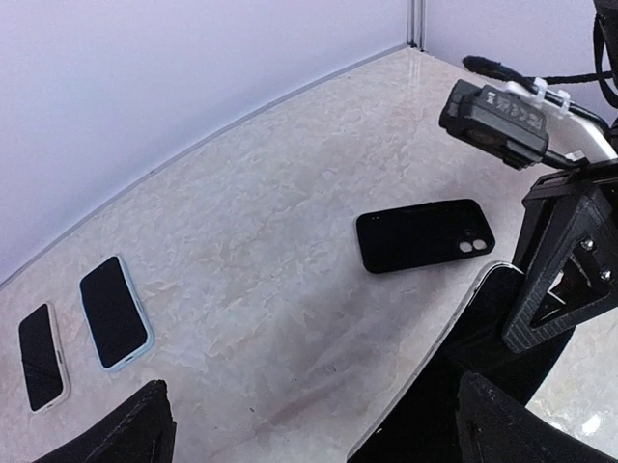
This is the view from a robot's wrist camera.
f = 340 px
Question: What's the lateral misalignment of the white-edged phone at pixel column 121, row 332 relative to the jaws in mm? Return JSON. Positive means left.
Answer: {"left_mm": 214}

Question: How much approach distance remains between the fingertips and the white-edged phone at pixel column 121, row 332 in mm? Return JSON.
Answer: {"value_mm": 189}

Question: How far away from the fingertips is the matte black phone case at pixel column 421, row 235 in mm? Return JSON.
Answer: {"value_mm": 302}

